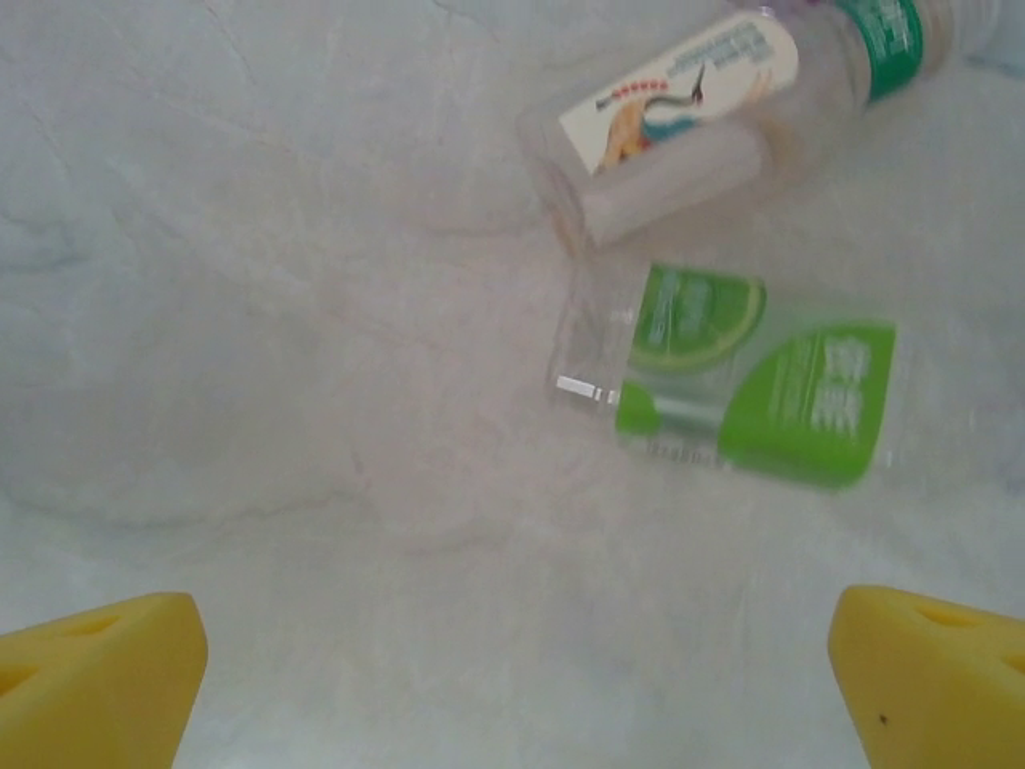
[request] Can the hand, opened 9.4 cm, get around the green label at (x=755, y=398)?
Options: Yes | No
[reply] Yes
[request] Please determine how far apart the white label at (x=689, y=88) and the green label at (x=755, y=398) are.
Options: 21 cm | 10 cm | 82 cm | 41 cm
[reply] 10 cm
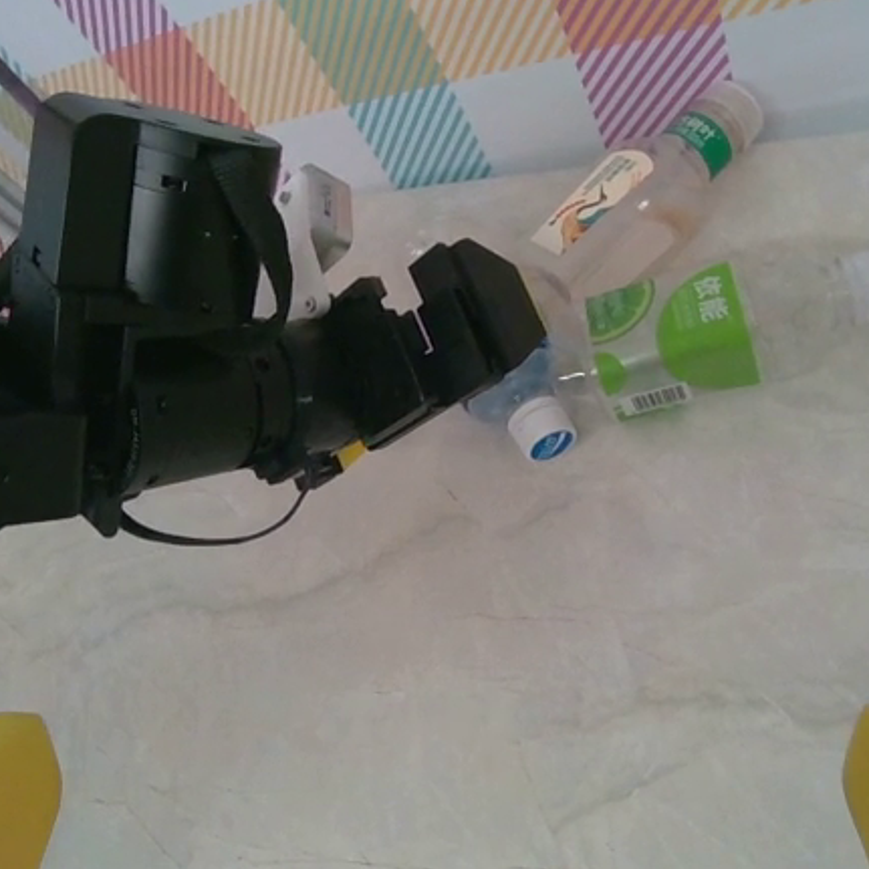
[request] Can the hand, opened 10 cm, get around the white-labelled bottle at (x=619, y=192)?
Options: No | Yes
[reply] Yes
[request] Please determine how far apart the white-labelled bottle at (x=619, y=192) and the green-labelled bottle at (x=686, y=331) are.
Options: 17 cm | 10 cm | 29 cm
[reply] 10 cm
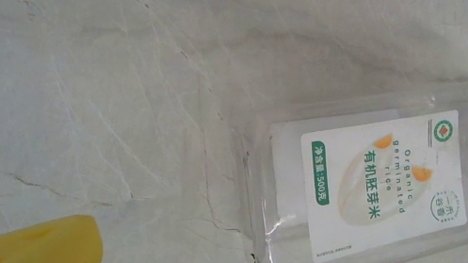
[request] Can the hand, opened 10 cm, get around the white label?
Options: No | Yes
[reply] Yes
